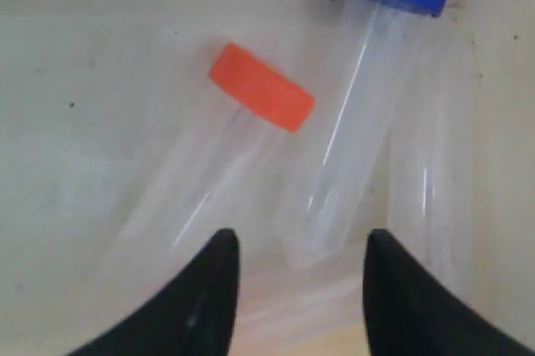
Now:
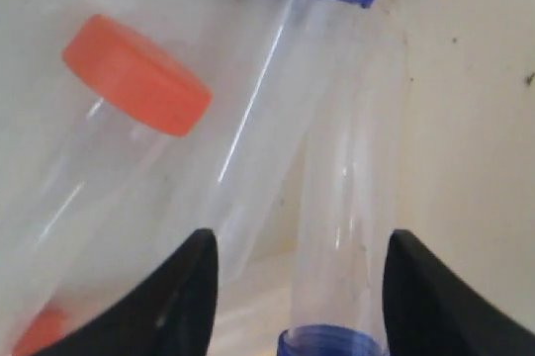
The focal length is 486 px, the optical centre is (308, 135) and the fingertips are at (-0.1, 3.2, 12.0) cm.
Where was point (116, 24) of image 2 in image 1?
[244, 48]
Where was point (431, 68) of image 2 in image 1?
[497, 64]
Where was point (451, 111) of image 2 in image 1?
[517, 100]
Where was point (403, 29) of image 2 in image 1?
[471, 32]
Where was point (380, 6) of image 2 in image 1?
[449, 15]
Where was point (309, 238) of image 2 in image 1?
[397, 220]
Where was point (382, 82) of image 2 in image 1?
[455, 81]
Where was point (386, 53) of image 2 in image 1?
[455, 55]
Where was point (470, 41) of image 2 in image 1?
[528, 35]
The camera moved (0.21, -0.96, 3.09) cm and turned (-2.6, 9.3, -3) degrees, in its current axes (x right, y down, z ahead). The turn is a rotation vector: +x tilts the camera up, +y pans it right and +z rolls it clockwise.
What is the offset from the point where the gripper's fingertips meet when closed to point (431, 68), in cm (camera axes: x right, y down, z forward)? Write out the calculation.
In image 1: (497, 64)
Lens distortion: small
With the camera's turn undone = (497, 64) rotated by (2.6, -9.3, 3) degrees = (416, 53)
Parallax in x = 416 - 431 = -15 px
Pixels from centre = 416 - 308 = 108 px
Depth = (focal length * move right - pixels from centre * move ahead) / parallax = (486 * 0.21 - 108 * 3.09) / (-15) = (102.06 - 333.72) / (-15) = -231.66 / (-15) = 15.4 cm
Right of the camera = (x - centre x) * depth / focal length = (431 - 308) * 15.4 / 486 = 3.9 cm
Down from the camera = (y - centre y) * depth / focal length = (68 - 135) * 15.4 / 486 = -2.1 cm
From the fingertips = (right, down, depth) - fingertips = (3.9, -2.1, 15.4) - (-0.1, 3.2, 12.0) = (4.0, -5.3, 3.4) cm
Between the fingers? no
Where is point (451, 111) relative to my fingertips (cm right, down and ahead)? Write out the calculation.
In image 1: (517, 100)
Lens distortion: small
With the camera's turn undone = (517, 100) rotated by (2.6, -9.3, 3) degrees = (431, 89)
Parallax in y = 89 - 111 = -22 px
Pixels from centre = 89 - 135 = -46 px
Depth = (focal length * move down - pixels from centre * move ahead) / parallax = (486 * (-0.96) - (-46) * 3.09) / (-22) = (-466.56 - (-142.14)) / (-22) = -324.42 / (-22) = 14.7 cm
Right of the camera = (x - centre x) * depth / focal length = (451 - 308) * 14.7 / 486 = 4.3 cm
Down from the camera = (y - centre y) * depth / focal length = (111 - 135) * 14.7 / 486 = -0.7 cm
From the fingertips = (right, down, depth) - fingertips = (4.3, -0.7, 14.7) - (-0.1, 3.2, 12.0) = (4.4, -3.9, 2.7) cm
Between the fingers? no
